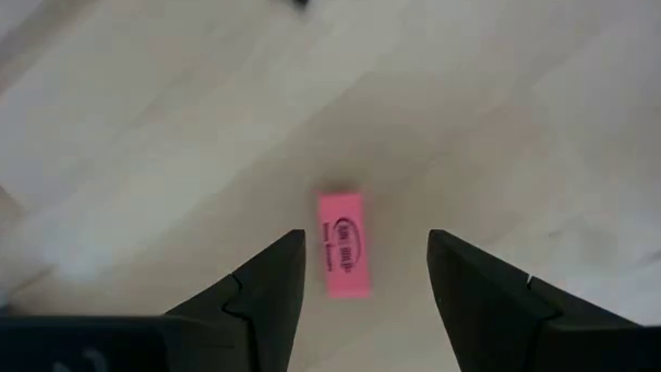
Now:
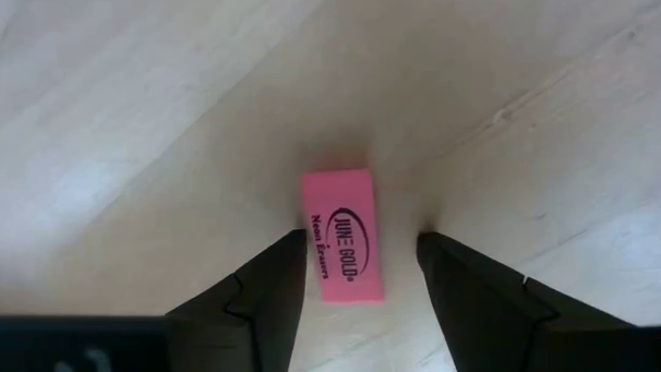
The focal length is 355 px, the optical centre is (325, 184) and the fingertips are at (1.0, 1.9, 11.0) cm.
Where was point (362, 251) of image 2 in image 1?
[355, 248]
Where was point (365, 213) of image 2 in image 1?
[358, 221]
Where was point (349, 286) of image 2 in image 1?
[346, 277]
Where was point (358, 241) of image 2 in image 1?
[353, 241]
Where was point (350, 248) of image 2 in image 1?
[347, 246]
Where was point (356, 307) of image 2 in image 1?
[351, 298]
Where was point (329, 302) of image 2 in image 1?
[332, 293]
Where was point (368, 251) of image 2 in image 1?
[359, 248]
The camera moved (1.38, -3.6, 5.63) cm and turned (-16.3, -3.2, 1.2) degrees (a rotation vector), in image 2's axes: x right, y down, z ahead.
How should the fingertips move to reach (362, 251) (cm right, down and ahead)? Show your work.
Same point in image 1: (355, 248)
Lens distortion: small
Without the rotation = (355, 248) rotated by (16.3, 3.2, -1.2) degrees = (375, 145)
Parallax in y = 145 - 251 = -106 px
Pixels from centre = 145 - 184 = -39 px
Depth = (focal length * move down - pixels from centre * move ahead) / parallax = (355 * (-3.6) - (-39) * 5.63) / (-106) = (-1278 - (-219.57)) / (-106) = -1058.43 / (-106) = 10.0 cm
Right of the camera = (x - centre x) * depth / focal length = (362 - 325) * 10.0 / 355 = 1.0 cm
Down from the camera = (y - centre y) * depth / focal length = (251 - 184) * 10.0 / 355 = 1.9 cm
From the fingertips = (right, down, depth) - fingertips = (1.0, 1.9, 10.0) - (1.0, 1.9, 11.0) = (0.0, 0.0, -1.0) cm
Between the fingers? yes
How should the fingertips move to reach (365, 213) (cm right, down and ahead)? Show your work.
Same point in image 1: (358, 221)
Lens distortion: small
Without the rotation = (358, 221) rotated by (16.3, 3.2, -1.2) degrees = (378, 118)
Parallax in y = 118 - 213 = -95 px
Pixels from centre = 118 - 184 = -66 px
Depth = (focal length * move down - pixels from centre * move ahead) / parallax = (355 * (-3.6) - (-66) * 5.63) / (-95) = (-1278 - (-371.58)) / (-95) = -906.42 / (-95) = 9.5 cm
Right of the camera = (x - centre x) * depth / focal length = (365 - 325) * 9.5 / 355 = 1.1 cm
Down from the camera = (y - centre y) * depth / focal length = (213 - 184) * 9.5 / 355 = 0.8 cm
From the fingertips = (right, down, depth) - fingertips = (1.1, 0.8, 9.5) - (1.0, 1.9, 11.0) = (0.1, -1.1, -1.5) cm
Between the fingers? maybe
